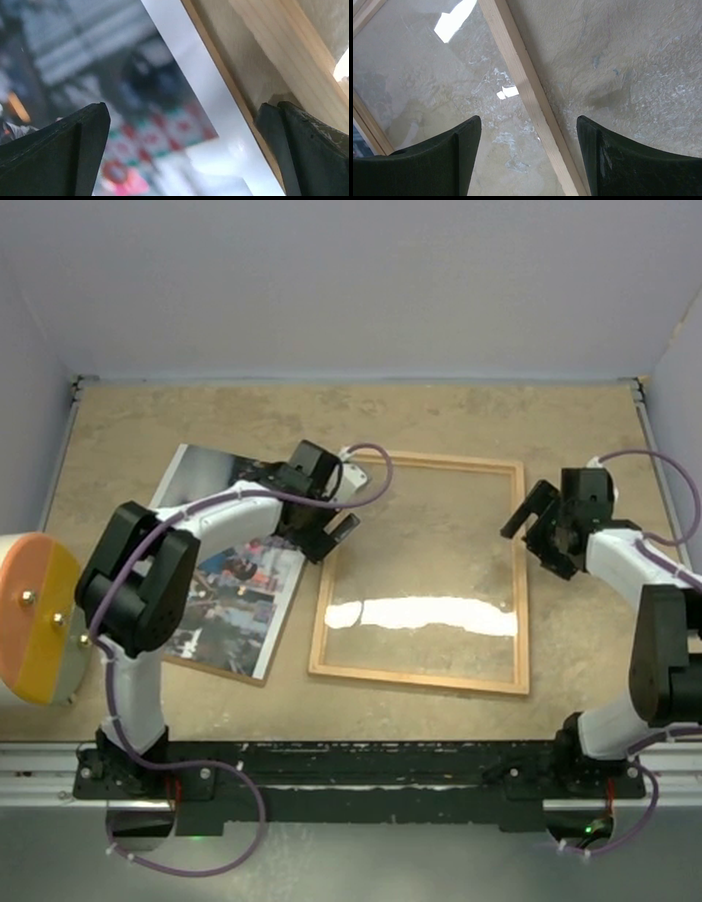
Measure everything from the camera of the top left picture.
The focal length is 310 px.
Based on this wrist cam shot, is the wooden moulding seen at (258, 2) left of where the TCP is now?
No
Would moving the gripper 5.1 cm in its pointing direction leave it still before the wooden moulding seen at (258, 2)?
No
